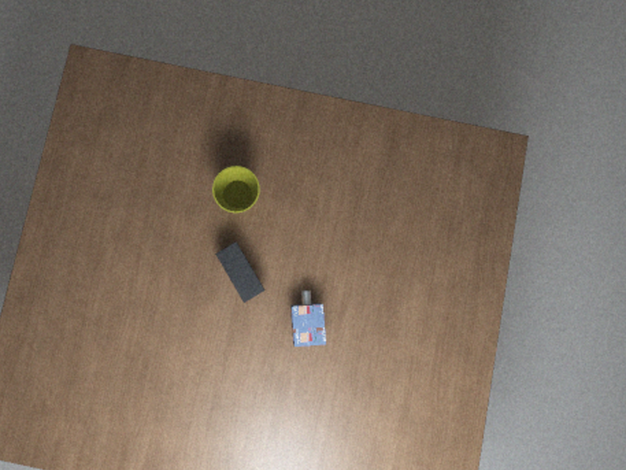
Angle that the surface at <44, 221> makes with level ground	0 deg
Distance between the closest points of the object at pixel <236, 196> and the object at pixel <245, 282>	2.3 inches
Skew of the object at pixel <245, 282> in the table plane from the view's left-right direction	59 deg
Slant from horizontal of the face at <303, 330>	0 deg
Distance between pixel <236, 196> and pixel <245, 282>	7.1 inches
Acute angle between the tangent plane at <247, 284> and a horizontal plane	0 deg
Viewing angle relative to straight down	6 deg
